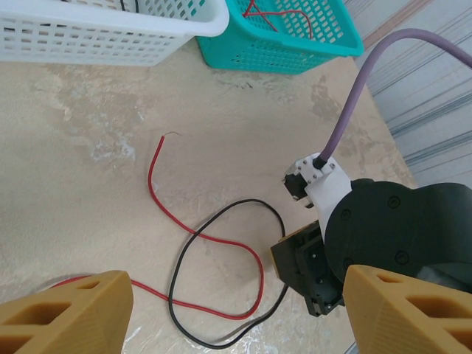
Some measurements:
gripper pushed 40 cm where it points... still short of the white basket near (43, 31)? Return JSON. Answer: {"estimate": false}
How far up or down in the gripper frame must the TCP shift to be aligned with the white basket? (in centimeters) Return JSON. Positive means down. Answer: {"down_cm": -7.5}
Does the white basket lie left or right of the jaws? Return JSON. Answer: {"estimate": "left"}
